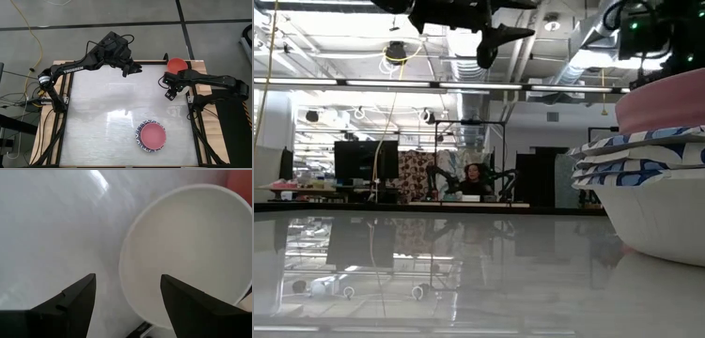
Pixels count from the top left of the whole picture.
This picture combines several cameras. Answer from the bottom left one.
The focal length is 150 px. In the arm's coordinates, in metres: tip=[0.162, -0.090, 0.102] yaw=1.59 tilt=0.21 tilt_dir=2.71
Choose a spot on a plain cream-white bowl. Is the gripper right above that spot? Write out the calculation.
Plain cream-white bowl: pixel (192, 250)
Spot straight below the gripper: (115, 259)
Error right in the image: about 0.101 m
Error up in the image: about 0.011 m
Image right, in the arm's axes = (cos(yaw), sin(yaw)) = (cos(1.59), sin(1.59)) = (-0.019, 1.000)
Image up, in the arm's axes = (-sin(yaw), cos(yaw)) = (-1.000, -0.019)
Move = error right * image right + error up * image up = 0.101 * (-0.019, 1.000) + 0.011 * (-1.000, -0.019) = (-0.013, 0.101) m
Target = tip + move = (0.162, -0.090) + (-0.013, 0.101) = (0.149, 0.011) m
Length of the move = sqrt((-0.013)^2 + 0.101^2) = 0.102 m
Lined up (within 0.02 m)? 0.102 >= 0.02, so no
